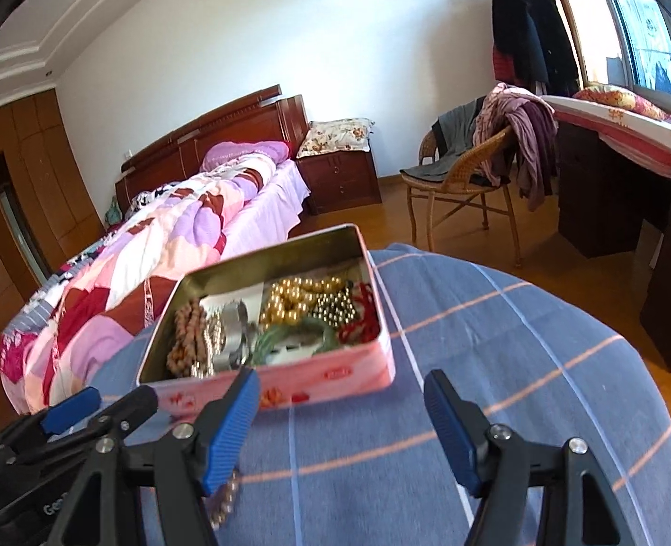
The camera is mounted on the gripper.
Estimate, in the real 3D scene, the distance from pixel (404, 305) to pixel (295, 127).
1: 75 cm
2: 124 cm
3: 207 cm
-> 3
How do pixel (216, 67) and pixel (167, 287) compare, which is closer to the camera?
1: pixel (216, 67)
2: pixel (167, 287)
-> 2
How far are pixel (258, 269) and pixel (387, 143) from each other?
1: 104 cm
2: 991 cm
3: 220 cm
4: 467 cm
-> 3
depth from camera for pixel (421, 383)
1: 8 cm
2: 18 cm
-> 2
